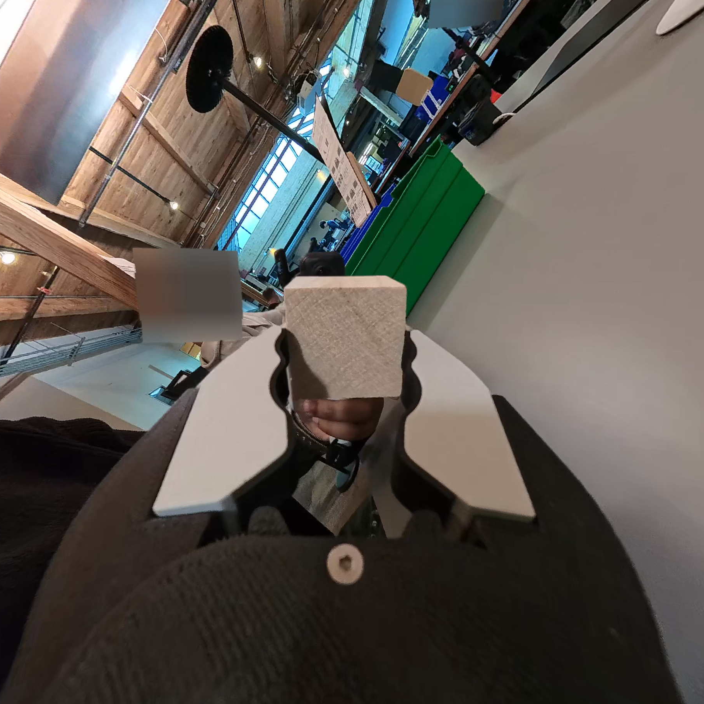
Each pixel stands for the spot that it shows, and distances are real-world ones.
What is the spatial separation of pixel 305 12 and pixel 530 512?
7377 millimetres

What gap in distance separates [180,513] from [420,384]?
6.9cm

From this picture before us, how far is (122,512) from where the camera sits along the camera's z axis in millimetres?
60

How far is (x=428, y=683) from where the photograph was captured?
0.040 metres

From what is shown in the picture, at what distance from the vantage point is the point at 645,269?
16.6cm

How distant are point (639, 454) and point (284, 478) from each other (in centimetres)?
13.9

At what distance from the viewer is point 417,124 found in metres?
3.988

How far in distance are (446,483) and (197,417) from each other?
0.064m

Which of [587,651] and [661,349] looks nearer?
[587,651]

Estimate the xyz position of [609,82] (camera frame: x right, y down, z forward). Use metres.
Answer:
(0.257, -0.271, 0.312)

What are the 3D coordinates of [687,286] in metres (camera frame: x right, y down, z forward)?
(0.152, -0.030, 0.143)

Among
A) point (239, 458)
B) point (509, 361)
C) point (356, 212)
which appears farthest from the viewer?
point (356, 212)

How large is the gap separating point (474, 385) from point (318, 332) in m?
0.062

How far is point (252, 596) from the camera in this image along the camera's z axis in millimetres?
47

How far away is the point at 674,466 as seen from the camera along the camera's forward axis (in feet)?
0.374

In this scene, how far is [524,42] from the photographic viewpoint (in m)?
1.830

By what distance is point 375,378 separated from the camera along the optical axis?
135 millimetres

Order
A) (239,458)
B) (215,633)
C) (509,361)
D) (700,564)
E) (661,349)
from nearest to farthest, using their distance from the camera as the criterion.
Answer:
(215,633)
(239,458)
(700,564)
(661,349)
(509,361)

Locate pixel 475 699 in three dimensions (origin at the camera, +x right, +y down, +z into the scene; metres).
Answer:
(0.015, 0.043, 0.039)

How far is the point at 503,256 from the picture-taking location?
1.001ft

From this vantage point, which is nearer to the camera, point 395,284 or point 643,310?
point 395,284

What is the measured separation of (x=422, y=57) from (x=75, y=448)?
671.0 cm
